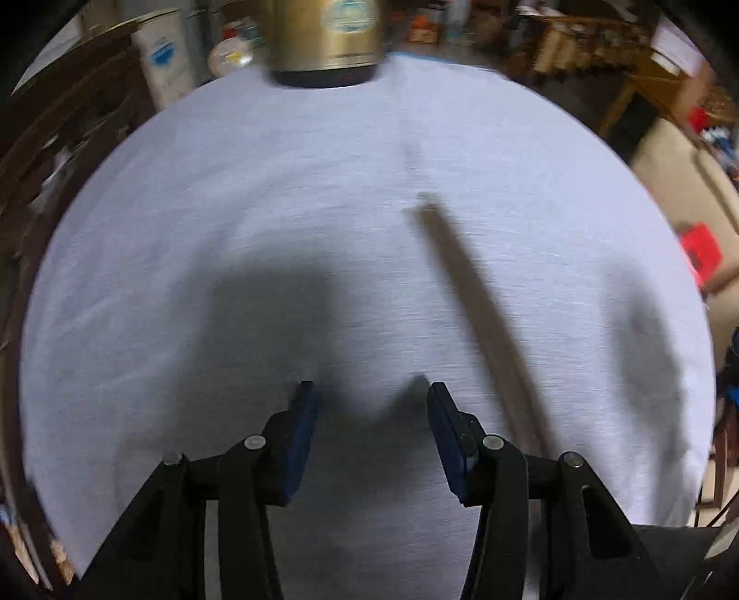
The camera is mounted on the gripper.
Measured from the camera, point <345, 115> sits behind point <405, 266> by 7.5cm.
The nearer to the camera, of point <364, 211> and point <366, 373>, is point <366, 373>.
Ranking point <137, 242> and point <148, 159> by depth, the farther comes out as point <148, 159>.
